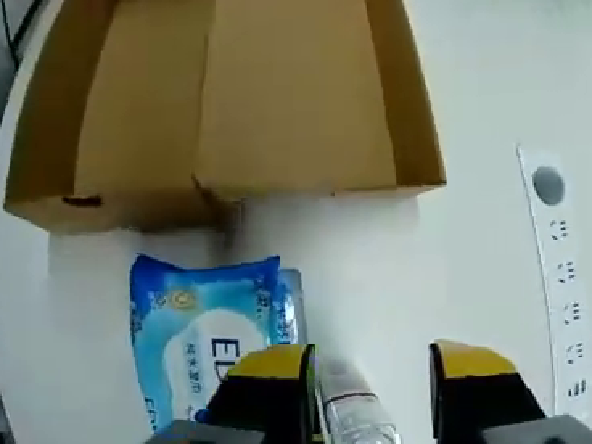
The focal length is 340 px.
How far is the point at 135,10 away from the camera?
29.5 cm

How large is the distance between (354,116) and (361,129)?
1.1 cm

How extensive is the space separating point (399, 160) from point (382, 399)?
186mm

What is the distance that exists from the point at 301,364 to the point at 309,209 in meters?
0.169

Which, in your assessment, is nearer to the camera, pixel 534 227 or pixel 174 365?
pixel 174 365

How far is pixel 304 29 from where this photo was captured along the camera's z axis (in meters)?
0.230

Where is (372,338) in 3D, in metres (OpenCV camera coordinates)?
(0.053, 0.087, 0.236)

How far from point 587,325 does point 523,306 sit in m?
0.092

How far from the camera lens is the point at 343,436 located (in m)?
0.126

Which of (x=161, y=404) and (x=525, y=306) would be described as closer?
(x=161, y=404)

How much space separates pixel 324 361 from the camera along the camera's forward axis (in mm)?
233

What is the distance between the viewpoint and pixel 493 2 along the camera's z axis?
0.301 meters

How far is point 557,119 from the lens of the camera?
10.61 inches

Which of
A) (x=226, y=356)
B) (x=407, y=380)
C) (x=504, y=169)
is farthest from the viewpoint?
(x=504, y=169)

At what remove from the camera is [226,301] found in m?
0.205

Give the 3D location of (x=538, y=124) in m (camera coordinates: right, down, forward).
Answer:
(0.241, -0.098, 0.268)

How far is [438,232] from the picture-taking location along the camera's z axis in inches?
9.84

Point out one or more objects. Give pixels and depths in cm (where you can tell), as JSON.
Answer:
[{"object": "small clear bottle", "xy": [356, 438]}, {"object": "box", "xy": [226, 60], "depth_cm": 18.7}, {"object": "power socket strip", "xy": [562, 285], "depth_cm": 23.7}, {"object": "wipes pack", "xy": [206, 317], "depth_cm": 20.4}]
